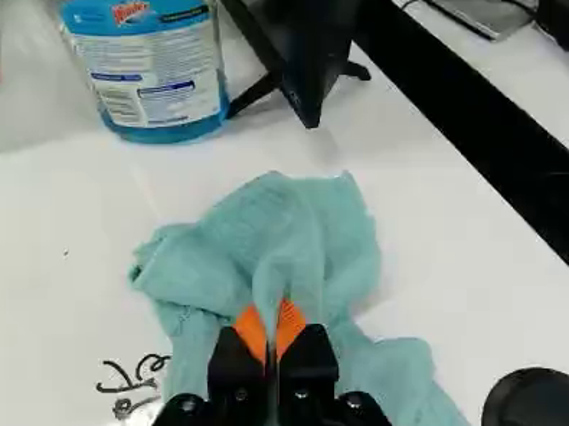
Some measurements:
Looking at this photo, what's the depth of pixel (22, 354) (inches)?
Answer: 8.1 inches from the camera.
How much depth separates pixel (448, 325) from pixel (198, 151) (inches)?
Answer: That's about 3.3 inches.
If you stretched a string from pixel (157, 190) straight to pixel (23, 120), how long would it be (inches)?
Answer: Approximately 6.4 inches.
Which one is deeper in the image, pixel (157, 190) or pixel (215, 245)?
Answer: Pixel (157, 190) is the farther one.
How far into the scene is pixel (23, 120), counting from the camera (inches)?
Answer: It's roughly 12.9 inches from the lens.
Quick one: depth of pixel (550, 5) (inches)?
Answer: The camera is 16.4 inches from pixel (550, 5).
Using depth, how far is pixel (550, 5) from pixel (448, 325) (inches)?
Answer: ~16.0 inches
